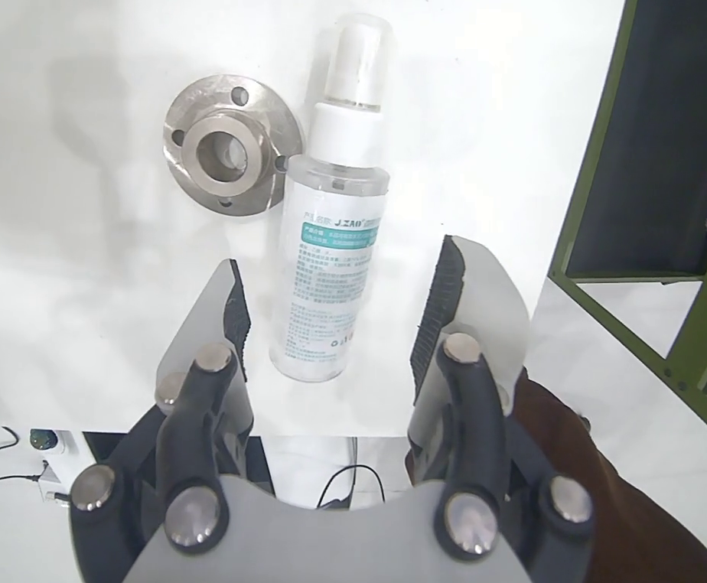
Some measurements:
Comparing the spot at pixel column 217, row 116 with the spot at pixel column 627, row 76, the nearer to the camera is the spot at pixel column 217, row 116.
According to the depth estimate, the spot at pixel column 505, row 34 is 5.3 inches from the camera.
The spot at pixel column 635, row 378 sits 42.6 inches from the camera.
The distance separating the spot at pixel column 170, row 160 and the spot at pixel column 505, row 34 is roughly 5.6 inches.
